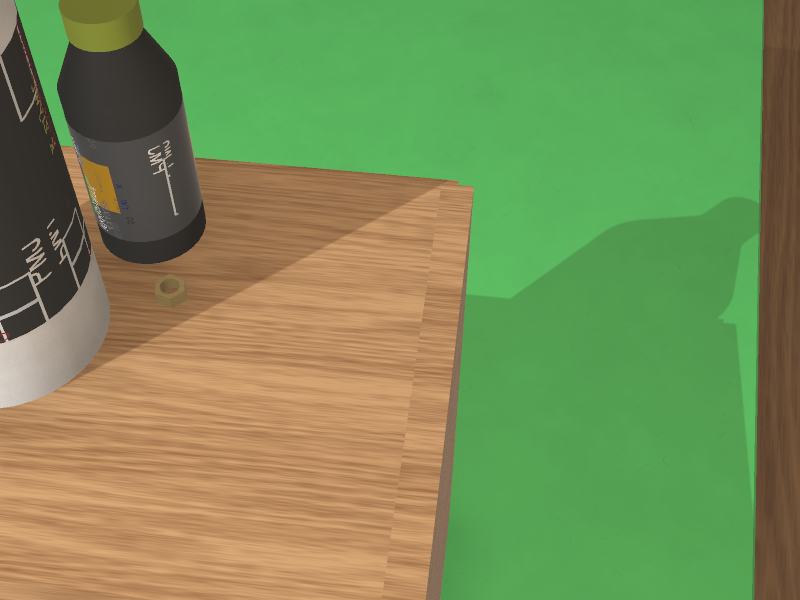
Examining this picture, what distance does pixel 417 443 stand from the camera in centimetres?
44.1

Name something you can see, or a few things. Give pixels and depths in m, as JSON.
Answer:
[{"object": "nut", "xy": [170, 284], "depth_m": 0.491}]

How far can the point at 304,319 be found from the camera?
1.583 feet

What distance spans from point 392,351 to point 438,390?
0.028 meters

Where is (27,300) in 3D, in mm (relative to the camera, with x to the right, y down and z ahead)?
(-141, 0, 416)

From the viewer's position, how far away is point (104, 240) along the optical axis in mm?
505

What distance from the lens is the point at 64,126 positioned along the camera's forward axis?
41.63 inches

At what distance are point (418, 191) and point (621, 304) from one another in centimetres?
42.5

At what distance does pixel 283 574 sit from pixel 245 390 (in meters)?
0.085

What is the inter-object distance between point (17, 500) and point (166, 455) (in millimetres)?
59

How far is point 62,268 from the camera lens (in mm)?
425

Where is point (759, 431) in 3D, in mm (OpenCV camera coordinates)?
(515, 189, 1572)

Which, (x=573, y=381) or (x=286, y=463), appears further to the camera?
(x=573, y=381)

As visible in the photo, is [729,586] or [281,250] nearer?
[281,250]

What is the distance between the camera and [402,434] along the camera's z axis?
44.4 centimetres

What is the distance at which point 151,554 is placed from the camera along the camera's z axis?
41.0 centimetres

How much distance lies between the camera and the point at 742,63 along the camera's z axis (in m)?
1.121

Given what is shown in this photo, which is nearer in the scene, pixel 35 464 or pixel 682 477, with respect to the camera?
pixel 35 464
